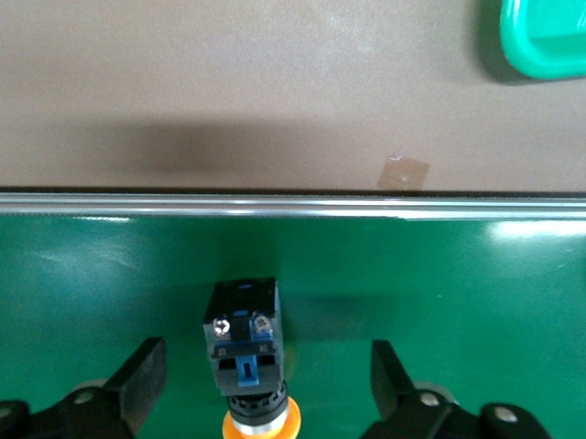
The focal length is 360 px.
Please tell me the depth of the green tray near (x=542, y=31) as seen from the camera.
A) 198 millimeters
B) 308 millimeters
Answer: A
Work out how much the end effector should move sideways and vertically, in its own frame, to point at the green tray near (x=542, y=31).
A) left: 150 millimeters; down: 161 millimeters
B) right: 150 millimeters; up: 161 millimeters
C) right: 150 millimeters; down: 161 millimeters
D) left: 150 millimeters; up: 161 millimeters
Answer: B
